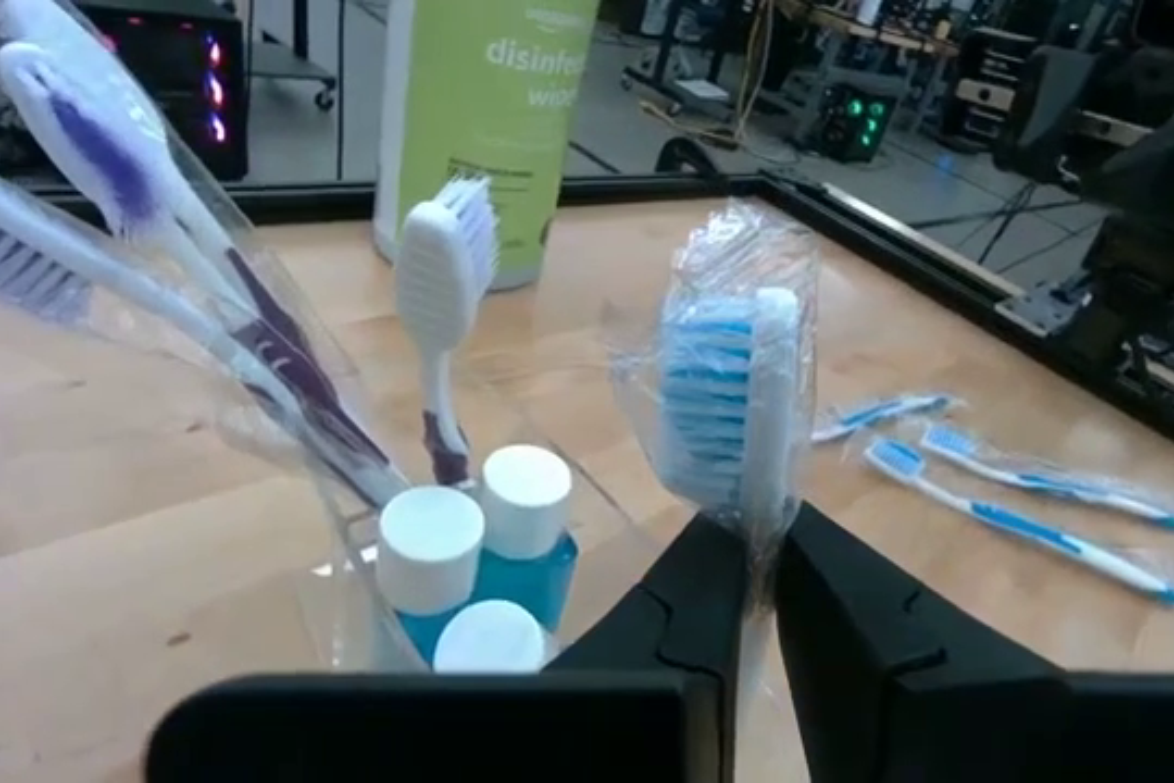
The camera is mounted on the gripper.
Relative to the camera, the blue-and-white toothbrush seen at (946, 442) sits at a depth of 446 mm.
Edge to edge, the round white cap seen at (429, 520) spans 20 mm.
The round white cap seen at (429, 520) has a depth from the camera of 155 mm.
